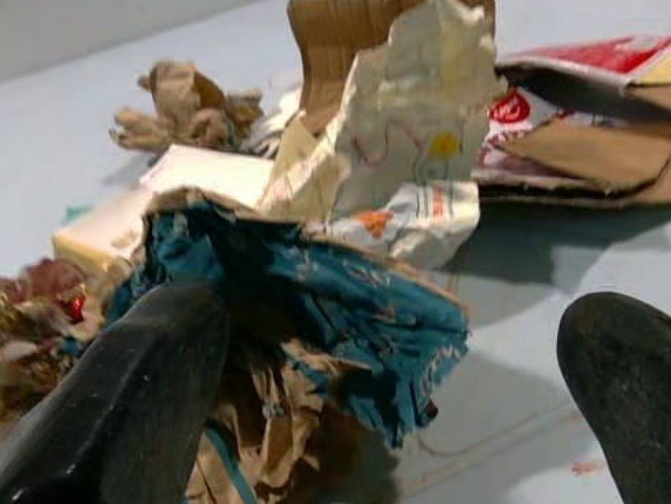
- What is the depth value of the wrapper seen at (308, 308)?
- approximately 13.9cm
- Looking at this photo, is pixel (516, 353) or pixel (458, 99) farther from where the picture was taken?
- pixel (458, 99)
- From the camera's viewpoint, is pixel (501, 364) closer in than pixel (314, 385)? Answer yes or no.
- no
